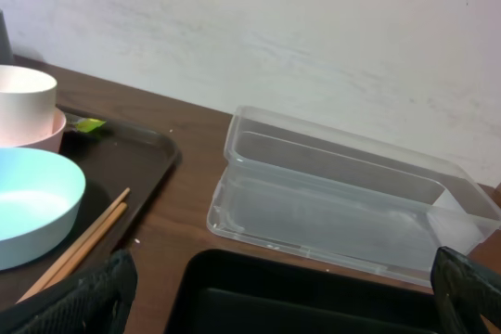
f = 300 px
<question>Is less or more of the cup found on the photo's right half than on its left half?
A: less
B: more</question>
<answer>A</answer>
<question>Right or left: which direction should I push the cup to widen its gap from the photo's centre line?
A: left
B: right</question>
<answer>A</answer>
